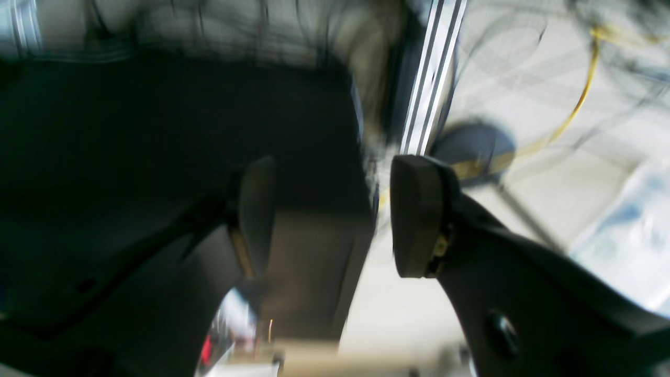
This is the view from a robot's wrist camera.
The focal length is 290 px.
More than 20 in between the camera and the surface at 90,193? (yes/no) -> No.
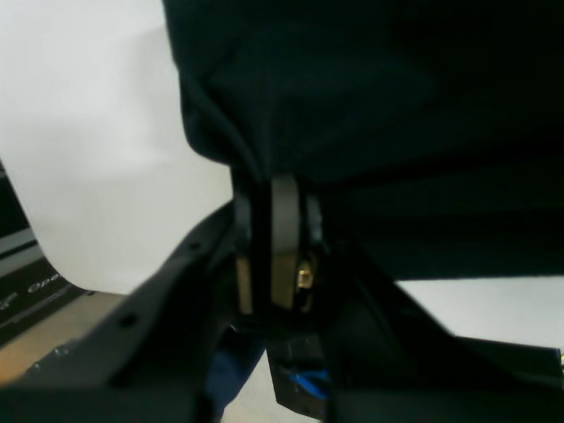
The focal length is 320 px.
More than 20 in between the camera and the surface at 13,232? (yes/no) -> Yes.
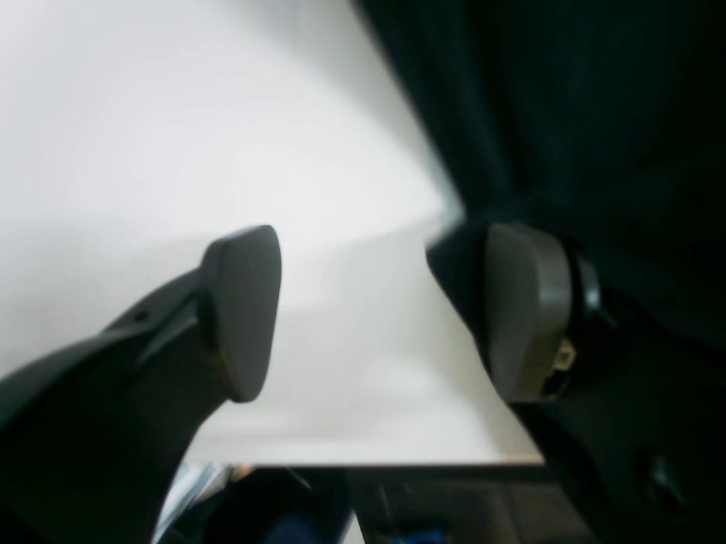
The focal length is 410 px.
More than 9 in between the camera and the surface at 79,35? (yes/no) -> No.
